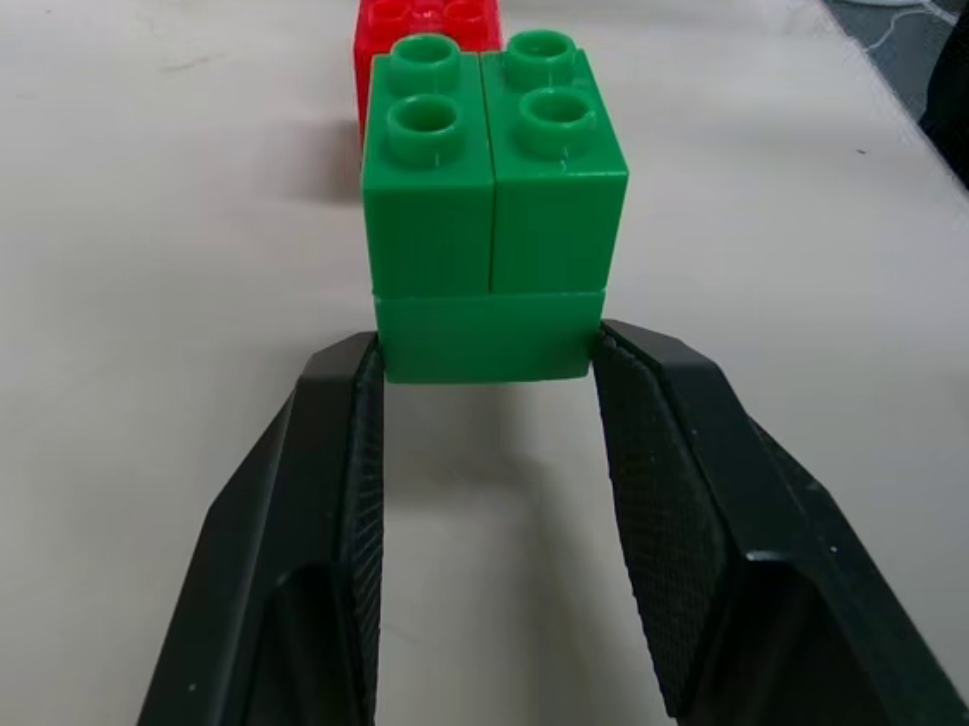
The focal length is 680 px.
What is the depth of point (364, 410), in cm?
8.3
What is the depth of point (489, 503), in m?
0.104
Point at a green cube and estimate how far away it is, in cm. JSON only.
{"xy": [560, 166], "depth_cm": 8.6}
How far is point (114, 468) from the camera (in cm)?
11.0
